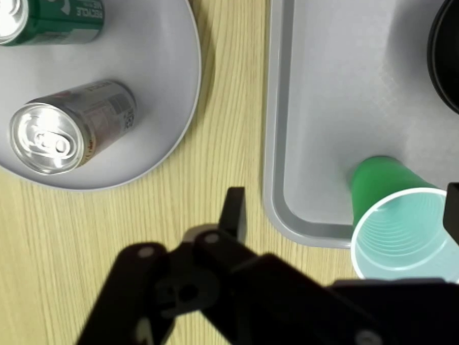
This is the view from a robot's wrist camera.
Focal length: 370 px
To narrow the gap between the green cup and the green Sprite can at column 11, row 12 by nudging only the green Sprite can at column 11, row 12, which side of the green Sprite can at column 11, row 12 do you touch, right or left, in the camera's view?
left
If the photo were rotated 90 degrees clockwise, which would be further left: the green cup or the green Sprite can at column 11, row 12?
the green cup
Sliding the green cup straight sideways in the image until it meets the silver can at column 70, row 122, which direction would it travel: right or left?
left
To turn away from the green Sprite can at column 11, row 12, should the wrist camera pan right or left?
right
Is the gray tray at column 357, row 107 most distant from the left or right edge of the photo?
left
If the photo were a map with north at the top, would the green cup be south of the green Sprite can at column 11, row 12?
yes
